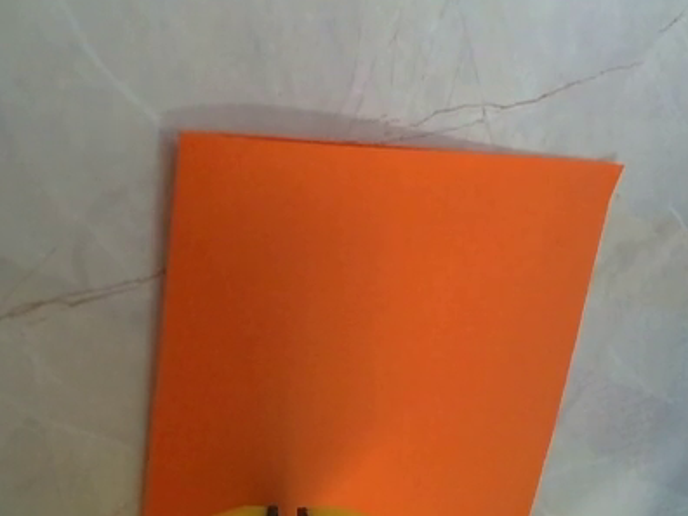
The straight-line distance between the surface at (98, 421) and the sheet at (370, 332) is 3.9 centimeters.
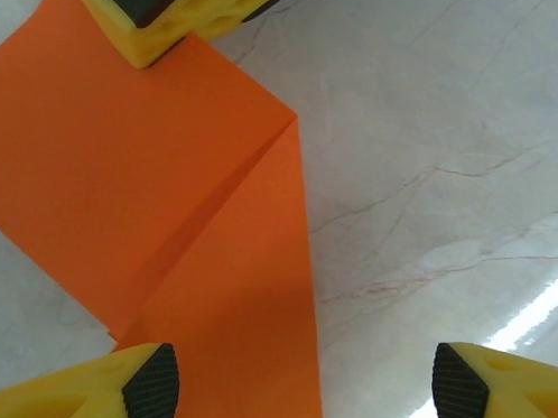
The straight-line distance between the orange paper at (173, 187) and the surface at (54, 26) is 7.2 centimeters.
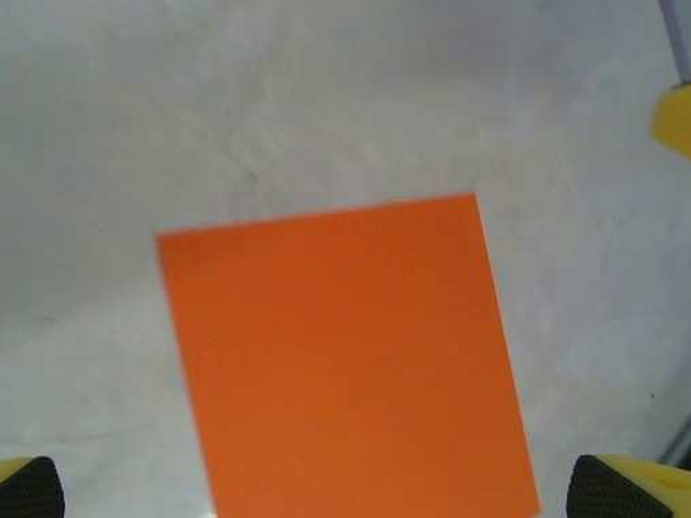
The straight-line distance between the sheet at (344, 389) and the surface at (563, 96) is 27.5 centimeters.
